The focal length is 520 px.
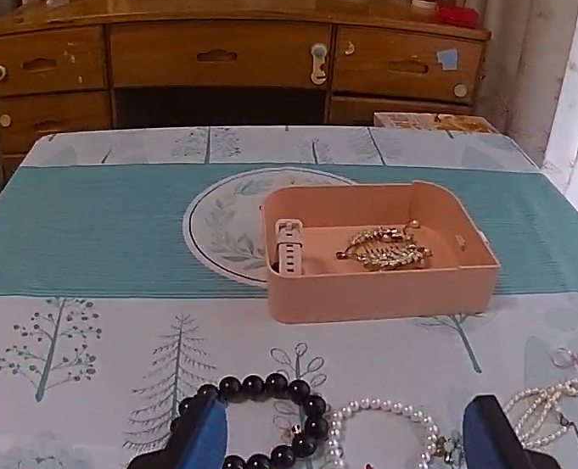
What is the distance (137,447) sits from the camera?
31.9cm

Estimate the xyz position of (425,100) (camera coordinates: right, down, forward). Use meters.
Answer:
(0.325, -0.328, 1.210)

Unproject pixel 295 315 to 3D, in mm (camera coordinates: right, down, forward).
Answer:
(5, 64, 413)

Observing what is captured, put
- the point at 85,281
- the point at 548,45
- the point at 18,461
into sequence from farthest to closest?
the point at 548,45 > the point at 85,281 > the point at 18,461

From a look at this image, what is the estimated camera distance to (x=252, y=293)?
44.9 cm

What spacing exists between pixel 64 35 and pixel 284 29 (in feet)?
1.738

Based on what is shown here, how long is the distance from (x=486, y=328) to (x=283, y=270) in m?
0.180

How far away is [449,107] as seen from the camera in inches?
47.91

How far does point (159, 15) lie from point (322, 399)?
103.1cm

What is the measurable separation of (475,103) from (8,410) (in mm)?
1199

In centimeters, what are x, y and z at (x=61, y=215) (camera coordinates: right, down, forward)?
(-25.3, -2.3, 54.3)

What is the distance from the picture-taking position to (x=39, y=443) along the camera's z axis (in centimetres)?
31.5

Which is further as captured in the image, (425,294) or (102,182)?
(102,182)

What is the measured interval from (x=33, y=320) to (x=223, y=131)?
15.83 inches

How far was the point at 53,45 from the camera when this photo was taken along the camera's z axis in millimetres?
1130

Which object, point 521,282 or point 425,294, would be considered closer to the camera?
point 425,294

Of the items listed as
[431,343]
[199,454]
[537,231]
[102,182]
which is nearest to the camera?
[199,454]

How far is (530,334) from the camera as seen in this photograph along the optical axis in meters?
0.409

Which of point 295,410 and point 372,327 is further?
point 372,327

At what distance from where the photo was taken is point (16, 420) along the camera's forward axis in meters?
0.327

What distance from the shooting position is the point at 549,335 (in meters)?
0.407

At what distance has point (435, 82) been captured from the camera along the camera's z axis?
118.3 centimetres
